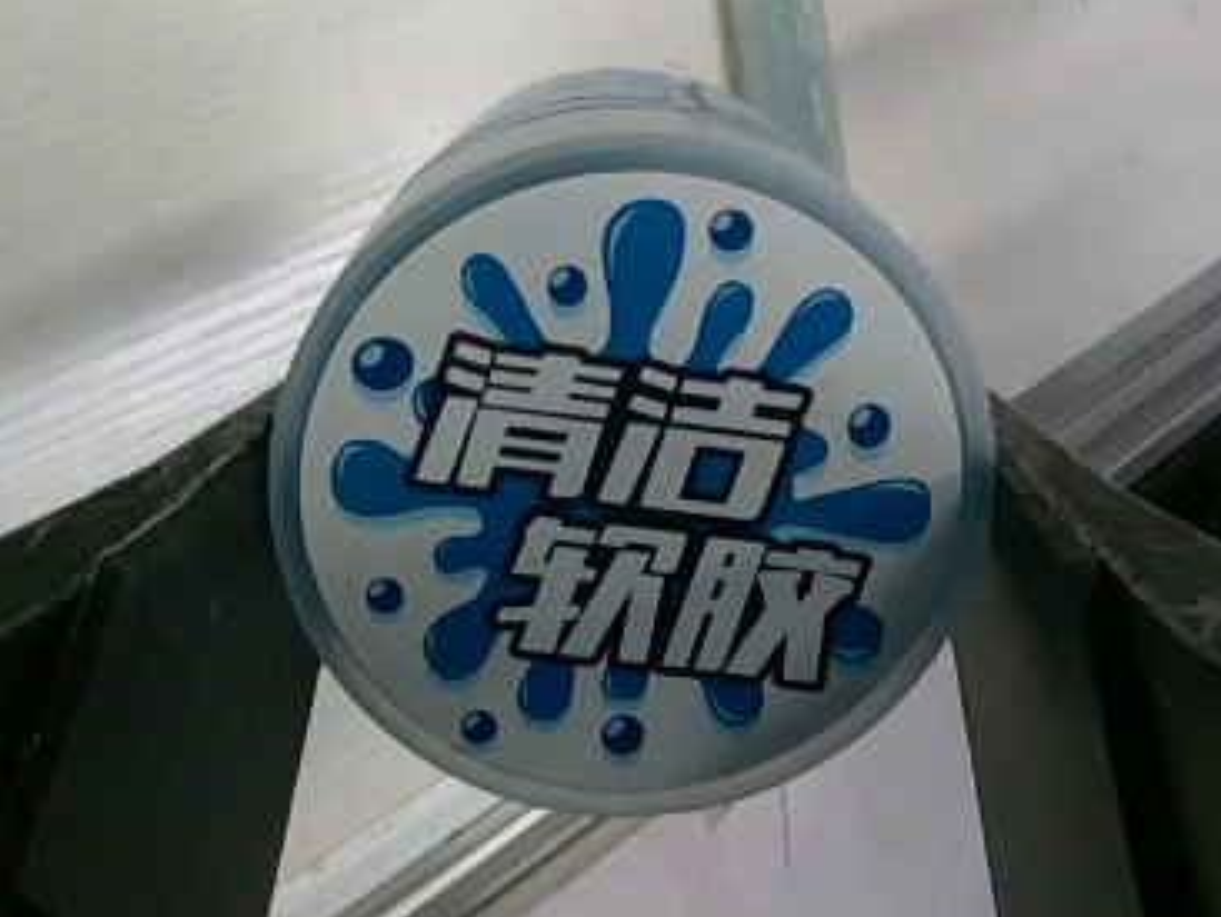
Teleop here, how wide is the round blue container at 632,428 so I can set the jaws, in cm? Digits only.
6.4

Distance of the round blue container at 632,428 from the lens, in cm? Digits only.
11.3

